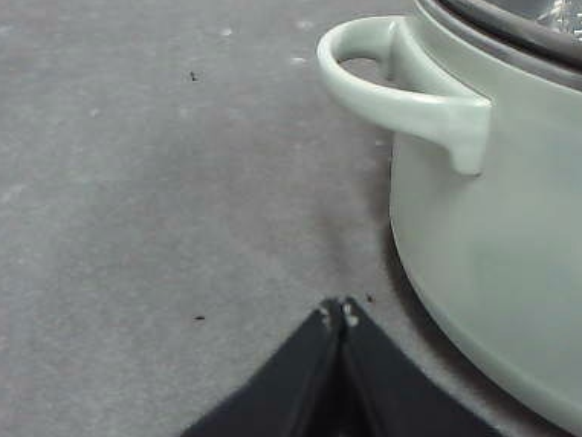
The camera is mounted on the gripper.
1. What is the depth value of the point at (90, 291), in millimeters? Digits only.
326
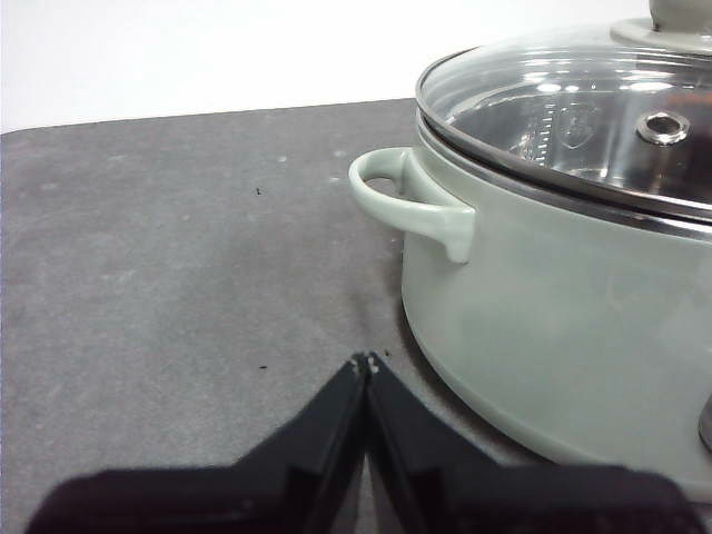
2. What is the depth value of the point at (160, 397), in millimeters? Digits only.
284
